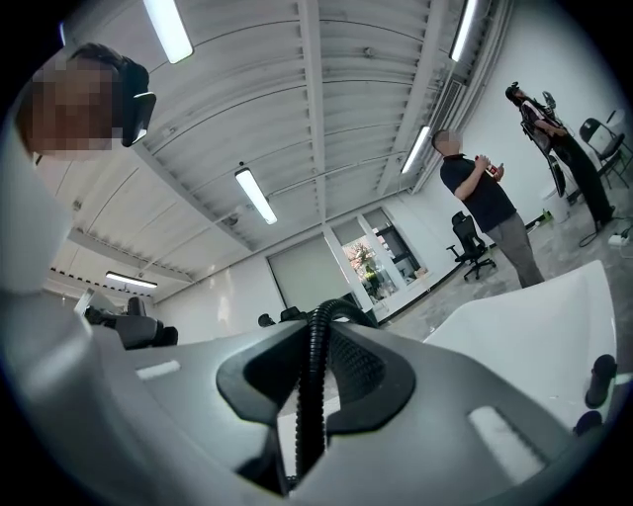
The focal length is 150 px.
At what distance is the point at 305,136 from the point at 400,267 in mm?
3560

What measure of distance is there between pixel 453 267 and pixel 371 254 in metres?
2.270

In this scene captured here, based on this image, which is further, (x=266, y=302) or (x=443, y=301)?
(x=266, y=302)

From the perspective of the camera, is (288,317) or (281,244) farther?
(281,244)

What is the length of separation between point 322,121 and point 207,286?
435.3 cm

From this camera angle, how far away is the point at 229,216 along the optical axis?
6.584 feet

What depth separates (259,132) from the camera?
4.679 ft

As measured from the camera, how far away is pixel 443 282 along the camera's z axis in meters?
3.004

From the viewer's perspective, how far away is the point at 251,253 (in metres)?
3.431

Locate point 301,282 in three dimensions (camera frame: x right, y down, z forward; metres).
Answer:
(-0.464, 0.783, 3.488)

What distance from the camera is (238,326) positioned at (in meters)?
2.982

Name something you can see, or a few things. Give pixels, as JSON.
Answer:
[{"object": "hose", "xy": [315, 346]}, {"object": "person", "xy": [490, 208]}]

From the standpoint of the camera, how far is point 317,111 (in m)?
1.315

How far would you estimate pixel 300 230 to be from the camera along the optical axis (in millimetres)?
3590

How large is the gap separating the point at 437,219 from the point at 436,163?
1560 millimetres

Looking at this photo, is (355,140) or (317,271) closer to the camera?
(355,140)

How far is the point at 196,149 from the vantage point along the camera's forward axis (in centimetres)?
118.7

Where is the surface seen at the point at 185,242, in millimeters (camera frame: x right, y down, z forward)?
(-2541, -130, 2226)
